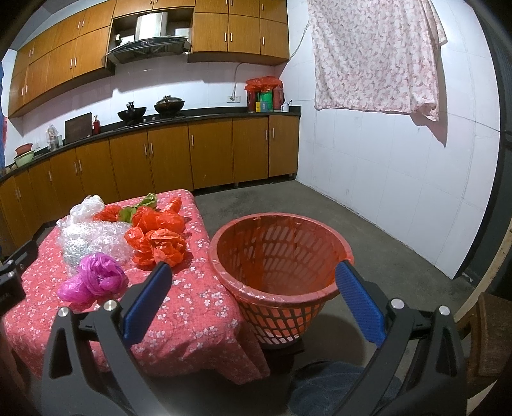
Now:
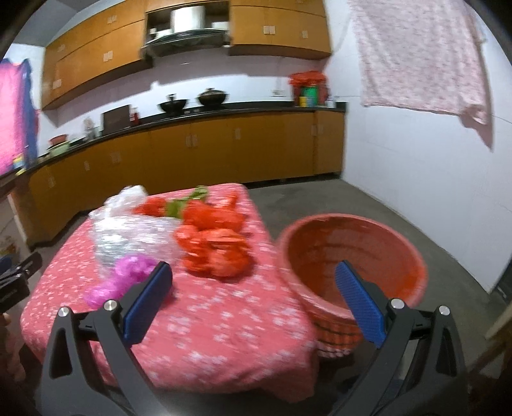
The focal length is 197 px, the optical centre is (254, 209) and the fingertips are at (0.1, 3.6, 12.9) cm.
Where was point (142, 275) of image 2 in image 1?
[100, 268]
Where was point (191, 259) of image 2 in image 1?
[138, 255]
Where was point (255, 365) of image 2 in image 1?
[189, 339]
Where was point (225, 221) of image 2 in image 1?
[166, 223]
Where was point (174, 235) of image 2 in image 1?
[125, 236]
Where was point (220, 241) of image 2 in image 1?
[159, 239]
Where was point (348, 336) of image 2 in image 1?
[281, 320]
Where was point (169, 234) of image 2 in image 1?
[121, 236]
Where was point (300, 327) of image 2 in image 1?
[224, 307]
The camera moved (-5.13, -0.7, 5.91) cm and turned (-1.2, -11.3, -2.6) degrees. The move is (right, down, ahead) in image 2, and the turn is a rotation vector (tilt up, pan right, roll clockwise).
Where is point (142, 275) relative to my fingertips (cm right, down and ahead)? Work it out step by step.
Match in image 1: (100, 268)
Lens distortion: too large to triangulate
Depth by eye ~ 21.6 cm
Right of the camera ~ -14.7 cm
Down from the camera ~ 8.6 cm
Offset = (right, down, depth) - fingertips = (-14.7, 8.6, 21.6) - (0.1, 3.6, 12.9) = (-14.8, 5.0, 8.7) cm
Is that point where the fingertips would close? no
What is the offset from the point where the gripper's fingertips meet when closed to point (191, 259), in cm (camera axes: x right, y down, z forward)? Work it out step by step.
Match in image 1: (138, 255)
Lens distortion: too large to triangulate
Depth by eye ~ 28.0 cm
Right of the camera ~ -9.6 cm
Down from the camera ~ 7.6 cm
Offset = (right, down, depth) - fingertips = (-9.6, 7.6, 28.0) - (0.1, 3.6, 12.9) = (-9.7, 4.0, 15.1) cm
Is that point where the fingertips would close? no
